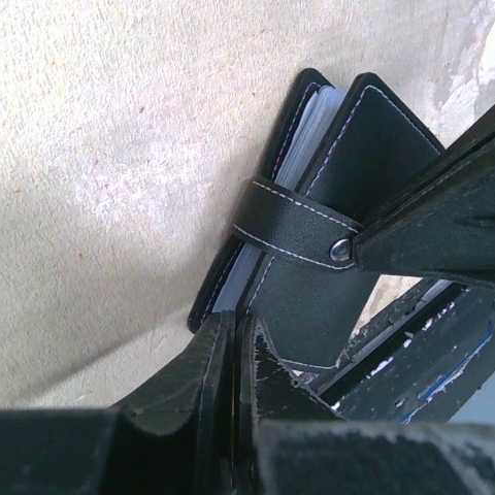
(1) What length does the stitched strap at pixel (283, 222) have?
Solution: Somewhere around 3.5 cm.
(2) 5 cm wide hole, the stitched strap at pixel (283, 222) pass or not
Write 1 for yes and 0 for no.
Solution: 1
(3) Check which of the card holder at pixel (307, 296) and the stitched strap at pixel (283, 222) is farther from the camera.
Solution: I'd go with the card holder.
